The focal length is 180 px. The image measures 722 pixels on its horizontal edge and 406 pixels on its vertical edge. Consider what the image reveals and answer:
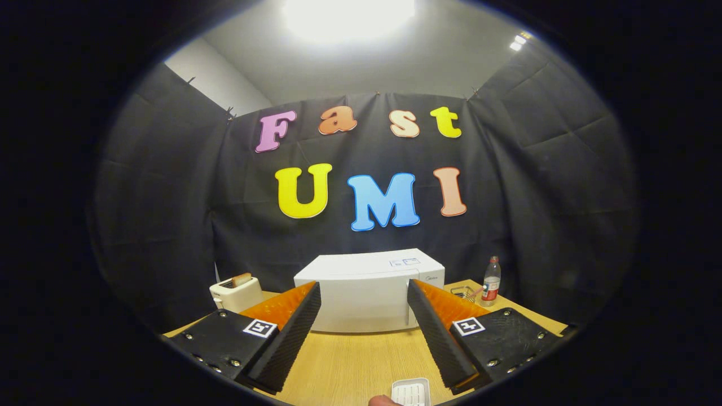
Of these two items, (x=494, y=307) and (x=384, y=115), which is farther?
(x=384, y=115)

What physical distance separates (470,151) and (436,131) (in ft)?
0.80

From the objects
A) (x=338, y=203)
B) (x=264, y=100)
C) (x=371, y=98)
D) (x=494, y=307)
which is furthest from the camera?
(x=264, y=100)

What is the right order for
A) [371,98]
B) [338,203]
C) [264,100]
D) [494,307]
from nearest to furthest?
[494,307], [338,203], [371,98], [264,100]

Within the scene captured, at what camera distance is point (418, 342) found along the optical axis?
35.8cm

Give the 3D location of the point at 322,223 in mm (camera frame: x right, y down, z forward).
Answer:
(-210, 73, 878)

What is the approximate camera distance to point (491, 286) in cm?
44.6

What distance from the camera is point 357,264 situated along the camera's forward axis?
546 mm

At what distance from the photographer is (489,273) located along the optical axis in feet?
1.53

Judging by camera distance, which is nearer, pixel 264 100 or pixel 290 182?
pixel 290 182

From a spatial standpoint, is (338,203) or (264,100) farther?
(264,100)

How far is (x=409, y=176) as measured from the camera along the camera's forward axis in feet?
3.02

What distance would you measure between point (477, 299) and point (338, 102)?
4.589 feet

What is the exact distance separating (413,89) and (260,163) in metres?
2.12

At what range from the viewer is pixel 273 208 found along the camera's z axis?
0.87 m

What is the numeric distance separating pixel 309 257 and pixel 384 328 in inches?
21.69

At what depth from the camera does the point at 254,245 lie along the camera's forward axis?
0.83 m

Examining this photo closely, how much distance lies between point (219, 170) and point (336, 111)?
2.729 feet

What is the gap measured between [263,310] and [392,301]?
41.3 cm

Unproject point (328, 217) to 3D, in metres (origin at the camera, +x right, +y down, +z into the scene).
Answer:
(-0.186, 0.039, 0.883)

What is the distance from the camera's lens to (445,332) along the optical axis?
64 millimetres

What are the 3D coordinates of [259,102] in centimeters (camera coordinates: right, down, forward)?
(-147.6, -170.1, 179.5)

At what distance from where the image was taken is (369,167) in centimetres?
92.3
